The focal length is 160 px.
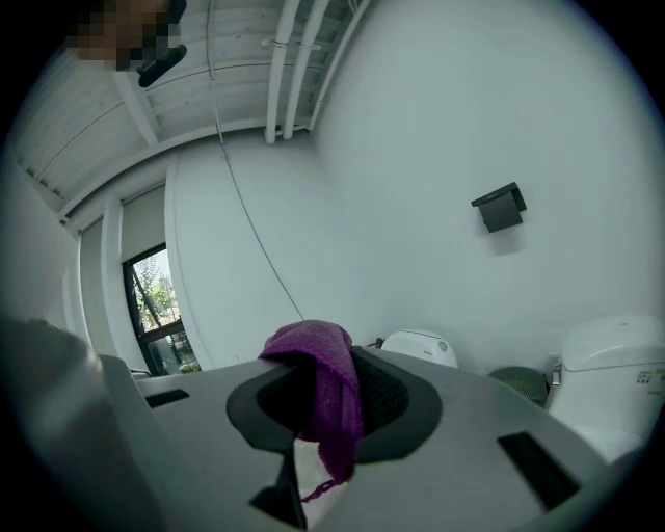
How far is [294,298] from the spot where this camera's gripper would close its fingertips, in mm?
1149

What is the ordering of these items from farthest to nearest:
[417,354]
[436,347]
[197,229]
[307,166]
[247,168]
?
1. [307,166]
2. [247,168]
3. [197,229]
4. [417,354]
5. [436,347]

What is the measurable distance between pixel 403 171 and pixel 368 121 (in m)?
0.487

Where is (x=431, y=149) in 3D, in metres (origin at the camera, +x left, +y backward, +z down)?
(-0.478, -0.597, -0.575)

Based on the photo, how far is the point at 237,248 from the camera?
1.118 metres

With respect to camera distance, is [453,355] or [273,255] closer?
[453,355]

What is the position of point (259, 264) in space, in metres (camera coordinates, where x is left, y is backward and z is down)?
(0.585, -1.153, -0.009)

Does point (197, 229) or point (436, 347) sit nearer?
point (436, 347)

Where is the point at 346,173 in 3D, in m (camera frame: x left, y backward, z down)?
(-0.102, -1.238, -0.797)

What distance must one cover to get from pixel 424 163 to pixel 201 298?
1684 mm

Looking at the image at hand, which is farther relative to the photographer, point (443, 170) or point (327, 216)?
point (327, 216)

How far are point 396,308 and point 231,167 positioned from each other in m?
1.957

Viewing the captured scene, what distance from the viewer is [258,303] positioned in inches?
43.26

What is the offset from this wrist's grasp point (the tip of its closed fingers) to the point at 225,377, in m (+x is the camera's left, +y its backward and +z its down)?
(0.041, 0.054, -0.003)

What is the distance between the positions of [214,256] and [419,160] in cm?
150.6

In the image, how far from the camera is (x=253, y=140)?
52.53 inches

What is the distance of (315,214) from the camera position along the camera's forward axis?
1.389 meters

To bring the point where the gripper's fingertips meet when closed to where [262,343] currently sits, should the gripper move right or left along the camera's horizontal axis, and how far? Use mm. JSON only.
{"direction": "left", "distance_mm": 535}

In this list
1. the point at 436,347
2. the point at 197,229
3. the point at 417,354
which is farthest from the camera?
the point at 197,229

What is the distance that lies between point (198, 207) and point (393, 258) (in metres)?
1.642

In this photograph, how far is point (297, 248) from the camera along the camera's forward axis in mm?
1276

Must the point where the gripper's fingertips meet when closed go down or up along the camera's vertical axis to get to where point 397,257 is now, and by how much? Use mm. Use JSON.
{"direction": "up", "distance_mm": 111}

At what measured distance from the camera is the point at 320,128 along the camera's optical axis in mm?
1334

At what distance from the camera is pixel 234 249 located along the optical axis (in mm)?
1109

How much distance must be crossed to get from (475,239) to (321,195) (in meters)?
1.293

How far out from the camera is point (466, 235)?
0.606 meters

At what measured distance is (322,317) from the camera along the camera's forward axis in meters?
1.238
